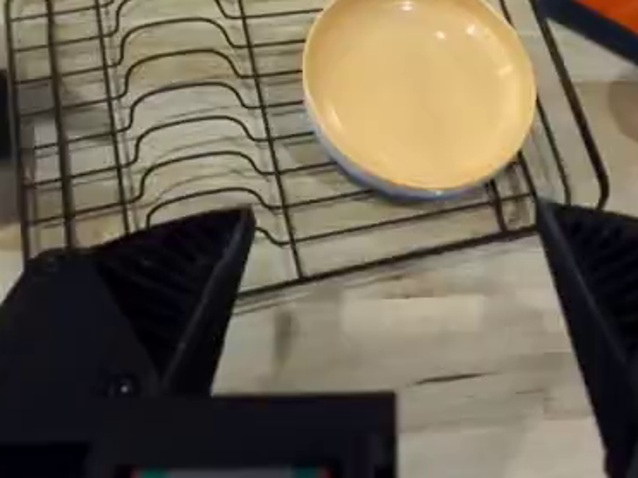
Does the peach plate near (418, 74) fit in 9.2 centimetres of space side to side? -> No
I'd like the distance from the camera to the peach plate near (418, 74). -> 48.5 centimetres
